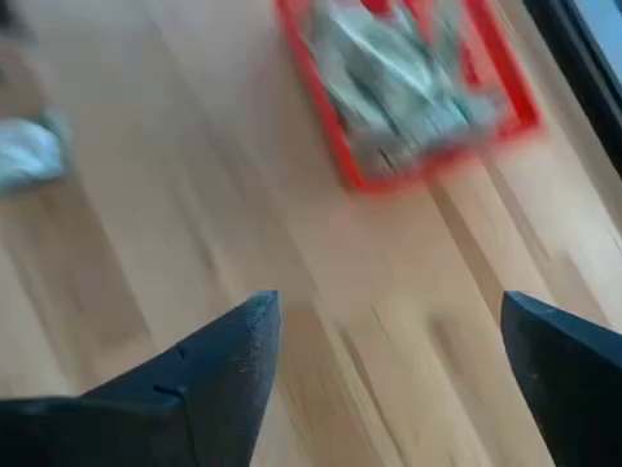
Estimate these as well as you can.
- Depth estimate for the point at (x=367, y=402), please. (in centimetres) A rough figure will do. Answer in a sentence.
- The point at (x=367, y=402) has a depth from the camera of 23 cm.
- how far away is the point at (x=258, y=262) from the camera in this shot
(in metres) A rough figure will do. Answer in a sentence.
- Looking through the camera, the point at (x=258, y=262) is about 0.24 m away.
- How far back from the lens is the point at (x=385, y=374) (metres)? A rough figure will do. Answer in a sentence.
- The distance from the camera to the point at (x=385, y=374) is 0.23 m.
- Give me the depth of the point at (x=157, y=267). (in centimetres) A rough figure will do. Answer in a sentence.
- The z-distance from the camera to the point at (x=157, y=267) is 23 cm.
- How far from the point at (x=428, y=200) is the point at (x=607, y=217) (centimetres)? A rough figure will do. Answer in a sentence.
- Taking depth into account, the point at (x=607, y=217) and the point at (x=428, y=200) are 13 cm apart.
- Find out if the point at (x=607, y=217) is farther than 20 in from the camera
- no
